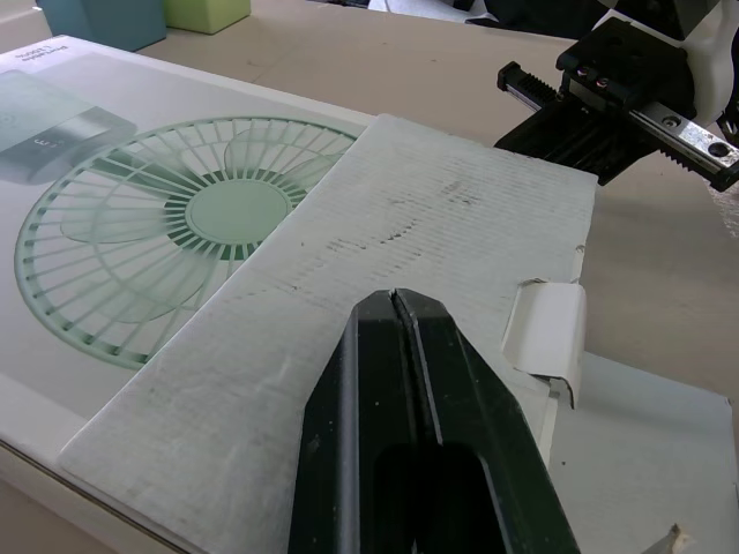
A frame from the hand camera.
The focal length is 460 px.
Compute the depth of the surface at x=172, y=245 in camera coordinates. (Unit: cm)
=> 11.9
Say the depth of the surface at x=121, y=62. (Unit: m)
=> 0.191
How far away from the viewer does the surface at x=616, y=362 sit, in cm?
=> 19.4
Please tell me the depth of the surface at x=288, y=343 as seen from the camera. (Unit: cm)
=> 9.8
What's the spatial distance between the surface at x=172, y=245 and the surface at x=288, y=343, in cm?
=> 4.6
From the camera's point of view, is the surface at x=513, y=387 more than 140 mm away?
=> no
